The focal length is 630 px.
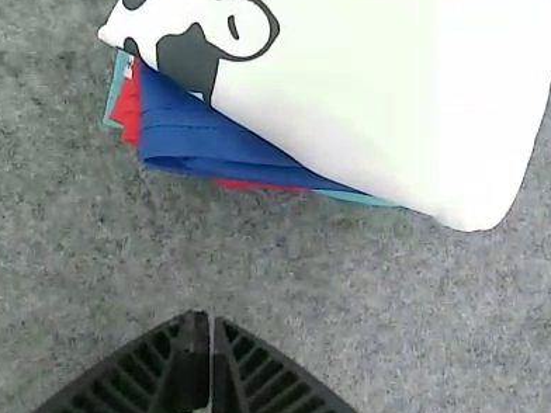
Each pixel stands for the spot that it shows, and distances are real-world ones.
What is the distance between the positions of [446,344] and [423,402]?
2.9cm

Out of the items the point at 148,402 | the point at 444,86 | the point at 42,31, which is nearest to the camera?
the point at 148,402

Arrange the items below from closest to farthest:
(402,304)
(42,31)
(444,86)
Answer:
(444,86) < (42,31) < (402,304)

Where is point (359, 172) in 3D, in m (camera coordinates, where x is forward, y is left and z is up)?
(0.205, -0.027, 0.011)

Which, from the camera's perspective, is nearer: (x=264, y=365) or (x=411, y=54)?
(x=264, y=365)

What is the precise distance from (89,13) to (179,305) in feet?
0.415

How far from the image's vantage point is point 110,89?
26.1cm

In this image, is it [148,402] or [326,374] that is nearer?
[148,402]

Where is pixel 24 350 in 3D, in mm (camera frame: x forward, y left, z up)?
(256, 103, -59)

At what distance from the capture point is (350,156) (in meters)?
0.203

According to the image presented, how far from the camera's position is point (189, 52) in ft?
0.663

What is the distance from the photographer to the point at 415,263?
29.4 cm

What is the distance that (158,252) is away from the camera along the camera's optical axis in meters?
0.268

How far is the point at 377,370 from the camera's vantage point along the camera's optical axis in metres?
0.291

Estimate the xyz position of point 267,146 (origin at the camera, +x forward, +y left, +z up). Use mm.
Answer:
(213, 3, 20)

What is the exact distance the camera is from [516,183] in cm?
21.0

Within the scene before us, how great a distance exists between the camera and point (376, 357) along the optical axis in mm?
291

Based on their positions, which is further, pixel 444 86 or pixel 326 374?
pixel 326 374

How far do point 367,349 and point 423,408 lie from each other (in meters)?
0.040

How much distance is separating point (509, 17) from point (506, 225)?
0.120 meters

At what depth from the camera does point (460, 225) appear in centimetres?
21.5

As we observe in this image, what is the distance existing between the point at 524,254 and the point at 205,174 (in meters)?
0.168

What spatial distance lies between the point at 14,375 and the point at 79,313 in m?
0.036
